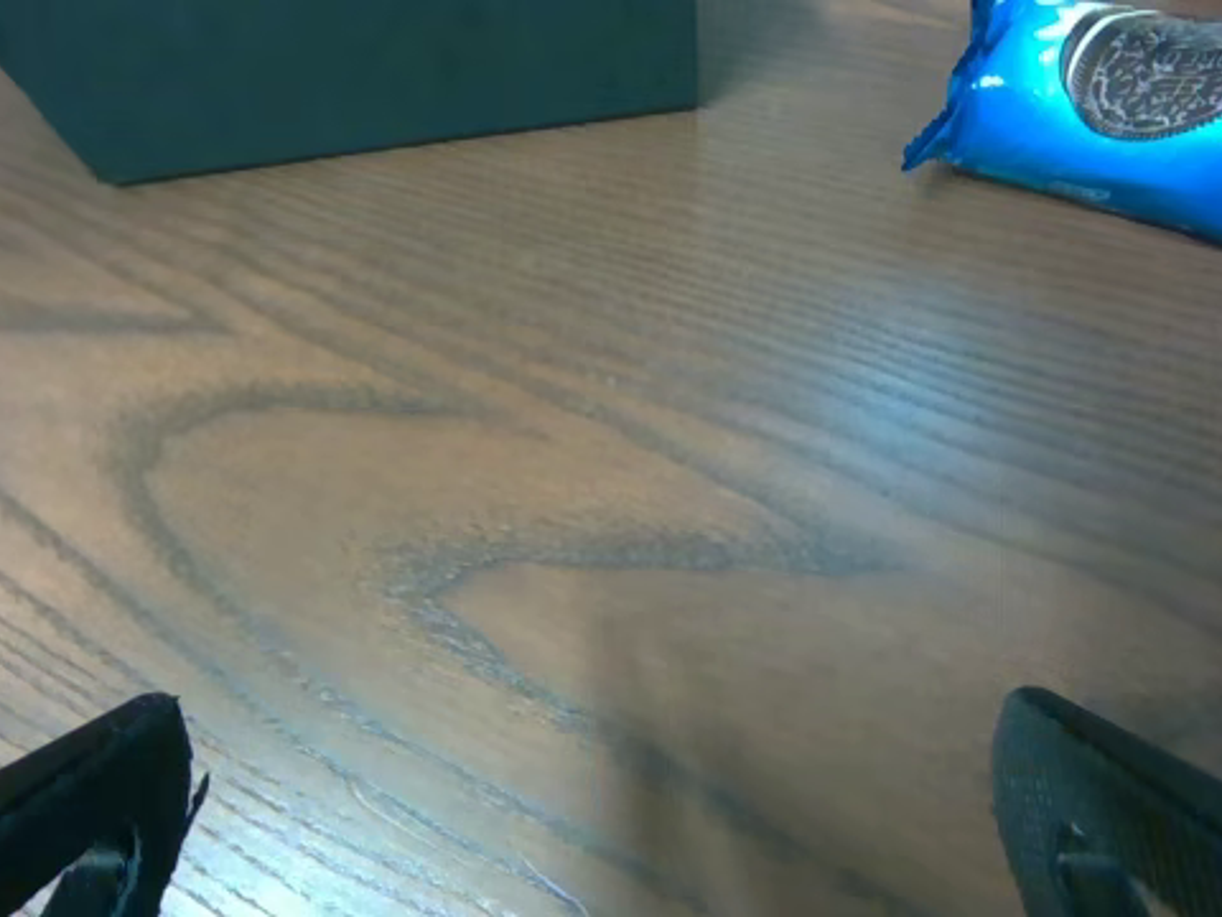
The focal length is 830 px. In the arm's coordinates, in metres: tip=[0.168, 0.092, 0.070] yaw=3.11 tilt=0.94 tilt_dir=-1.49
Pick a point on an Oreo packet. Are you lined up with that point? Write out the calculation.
Oreo packet: pixel (1210, 126)
Where the gripper would land if lowered straight down: (639, 825)
Error right in the picture ≈ 0.136 m
Error up in the picture ≈ 0.141 m
Picture right, in the arm's axes = (cos(yaw), sin(yaw)) = (cos(3.11), sin(3.11)) = (-1.000, 0.032)
Picture up, in the arm's axes = (-sin(yaw), cos(yaw)) = (-0.032, -1.000)
Move = error right × picture right + error up × picture up = 0.136 × (-1.000, 0.032) + 0.141 × (-0.032, -1.000) = (-0.141, -0.137) m
Target = tip + move = (0.168, 0.092) + (-0.141, -0.137) = (0.027, -0.045) m
Length of the move = √((-0.141)² + (-0.137)²) = 0.197 m
Lined up (within 0.02 m)? 0.197 ≥ 0.02, so no
